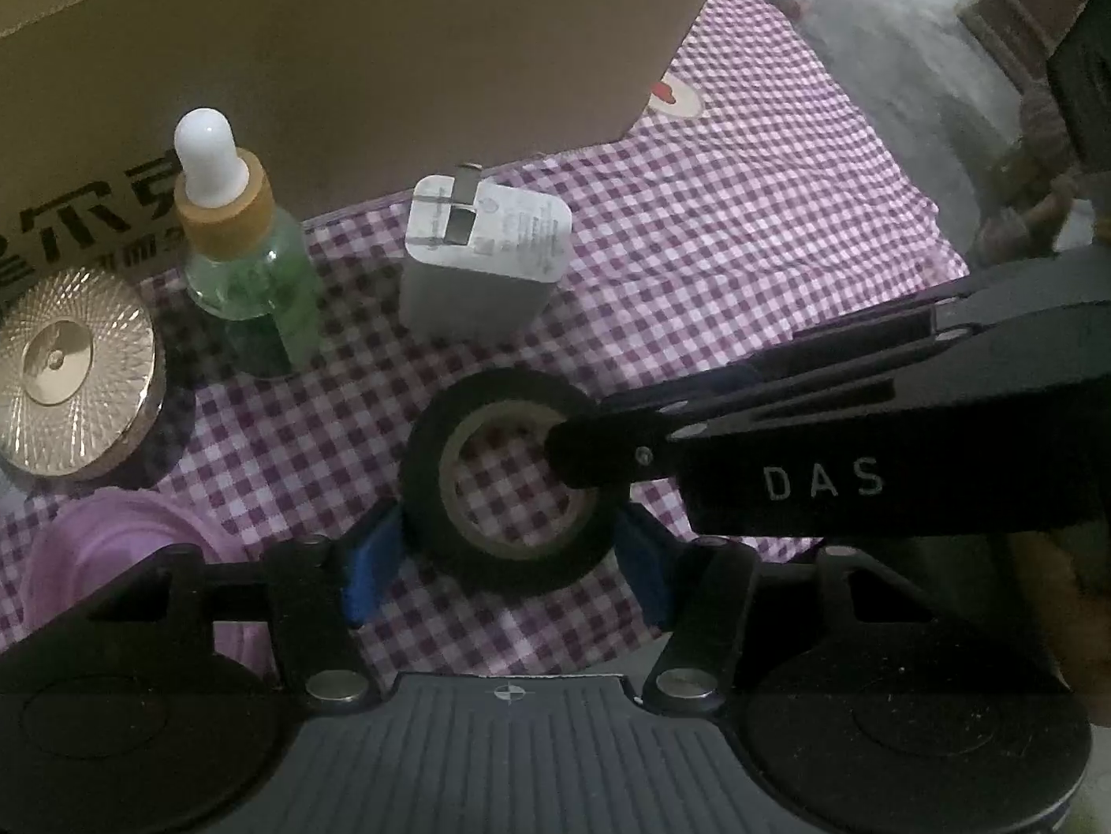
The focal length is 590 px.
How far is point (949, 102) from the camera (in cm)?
123.4
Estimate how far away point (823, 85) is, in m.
0.29
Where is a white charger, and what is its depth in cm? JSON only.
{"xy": [479, 274], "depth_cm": 14.3}
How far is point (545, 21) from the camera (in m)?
0.14
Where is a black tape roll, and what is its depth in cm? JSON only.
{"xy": [432, 487], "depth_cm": 15.5}
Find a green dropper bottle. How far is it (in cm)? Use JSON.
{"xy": [251, 282], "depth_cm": 11.7}
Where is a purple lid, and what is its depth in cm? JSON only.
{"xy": [109, 558], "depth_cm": 13.3}
